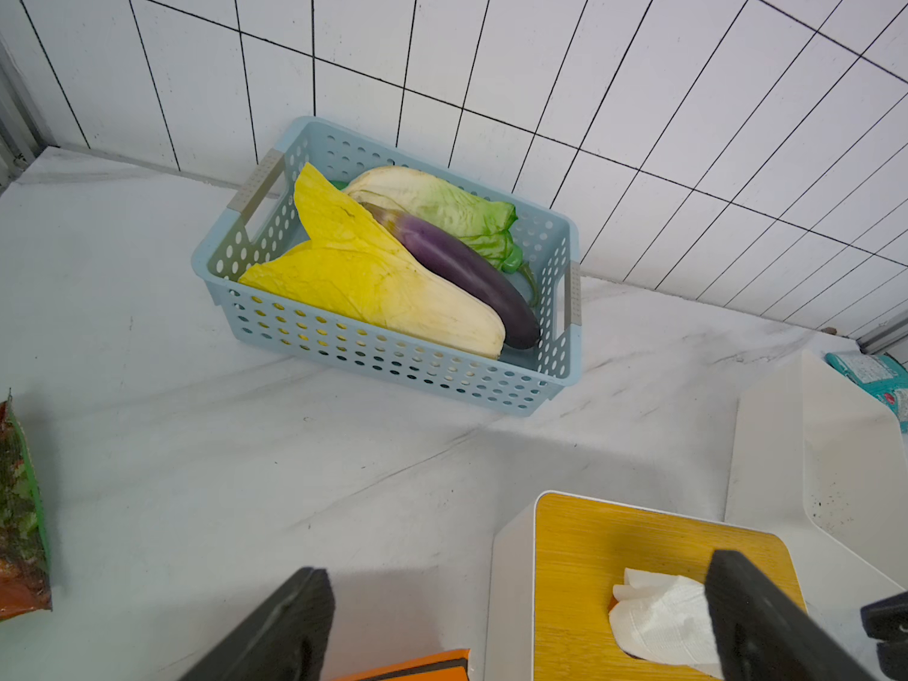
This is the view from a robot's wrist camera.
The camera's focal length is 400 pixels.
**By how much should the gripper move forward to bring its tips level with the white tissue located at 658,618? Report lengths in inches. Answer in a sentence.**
The axial distance from the jaws to the white tissue located at 658,618 is 3.3 in.

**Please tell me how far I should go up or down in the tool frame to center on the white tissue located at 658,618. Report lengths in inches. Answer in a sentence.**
In the gripper's frame, the vertical correction needed to align with the white tissue located at 658,618 is 5.9 in down.

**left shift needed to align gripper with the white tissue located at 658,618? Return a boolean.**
False

